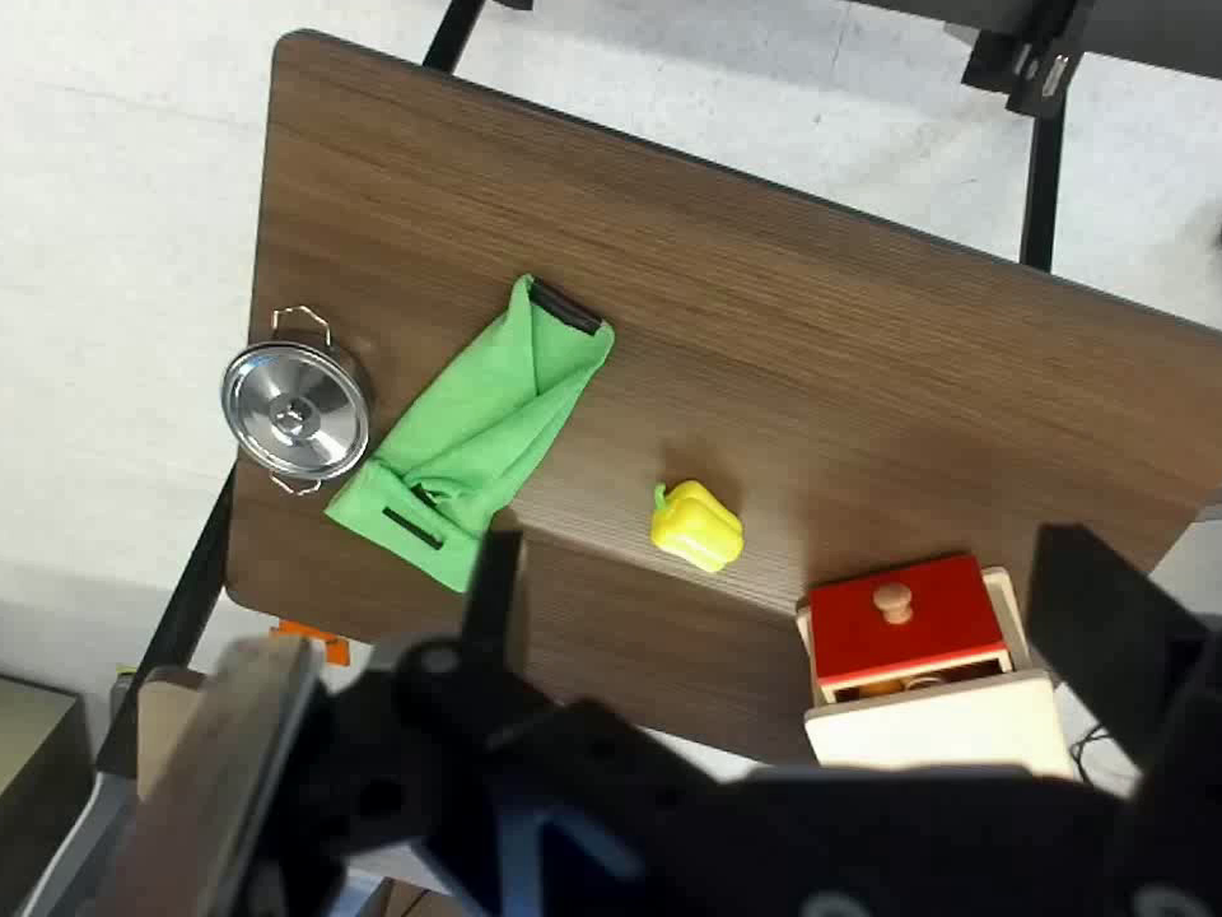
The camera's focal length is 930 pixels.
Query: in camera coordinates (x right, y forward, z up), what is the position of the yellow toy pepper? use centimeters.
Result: (4.7, 62.4, -4.5)
